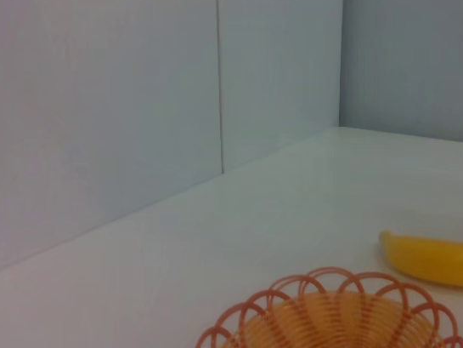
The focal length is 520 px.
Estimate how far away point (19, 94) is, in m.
0.511
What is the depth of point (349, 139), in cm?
99.4
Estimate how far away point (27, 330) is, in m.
0.433
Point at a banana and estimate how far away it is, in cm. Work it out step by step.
Position in the image: (445, 261)
Opposite edges: (444, 285), (448, 241)
Apparent size = √((448 - 444)² + (285 - 241)²) = 44 px
Actual size ≈ 4.1 cm
Distance from the camera = focal length × actual size / apparent size = 520 × 4.1 / 44 = 48.5 cm
